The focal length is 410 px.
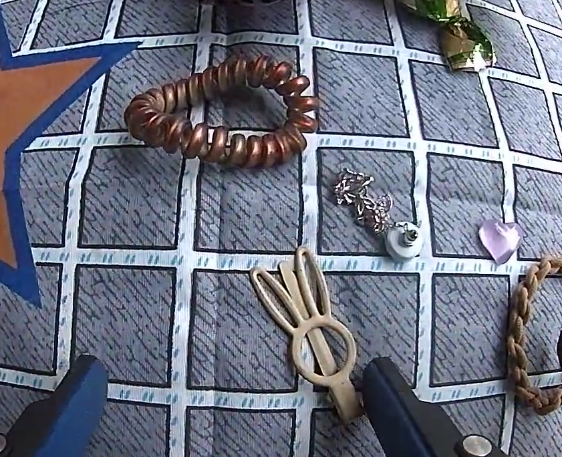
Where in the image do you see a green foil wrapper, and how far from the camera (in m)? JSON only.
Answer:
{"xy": [456, 17], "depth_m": 0.152}

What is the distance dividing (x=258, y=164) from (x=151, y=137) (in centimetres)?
3.8

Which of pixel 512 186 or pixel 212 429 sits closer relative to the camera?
pixel 212 429

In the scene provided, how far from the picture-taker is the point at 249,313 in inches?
4.93

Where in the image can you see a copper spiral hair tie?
(222, 124)

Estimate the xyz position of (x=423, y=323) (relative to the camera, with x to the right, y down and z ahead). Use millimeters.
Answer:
(48, 31, 129)

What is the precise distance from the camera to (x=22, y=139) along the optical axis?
5.18 inches

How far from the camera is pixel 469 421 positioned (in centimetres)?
12.3

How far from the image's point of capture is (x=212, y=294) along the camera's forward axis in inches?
4.96

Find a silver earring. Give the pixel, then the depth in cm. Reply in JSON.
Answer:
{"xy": [375, 211], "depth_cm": 13.4}

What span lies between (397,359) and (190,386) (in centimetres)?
6.7

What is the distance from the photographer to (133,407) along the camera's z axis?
0.377 ft

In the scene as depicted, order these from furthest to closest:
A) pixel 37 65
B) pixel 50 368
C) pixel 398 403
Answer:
pixel 37 65 → pixel 50 368 → pixel 398 403

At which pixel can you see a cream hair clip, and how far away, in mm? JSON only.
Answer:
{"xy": [312, 331], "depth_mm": 123}

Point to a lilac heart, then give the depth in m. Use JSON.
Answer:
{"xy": [500, 241], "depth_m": 0.138}

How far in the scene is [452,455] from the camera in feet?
0.226

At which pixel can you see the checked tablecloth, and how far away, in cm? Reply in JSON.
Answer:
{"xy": [162, 331], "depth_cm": 12.1}

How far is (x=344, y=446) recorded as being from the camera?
0.119 metres

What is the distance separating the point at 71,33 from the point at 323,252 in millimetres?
136

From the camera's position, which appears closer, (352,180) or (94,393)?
(94,393)

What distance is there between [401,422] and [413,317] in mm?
50

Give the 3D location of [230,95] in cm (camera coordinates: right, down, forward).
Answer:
(-1.7, -4.7, 13.9)

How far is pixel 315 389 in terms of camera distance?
12.2 centimetres
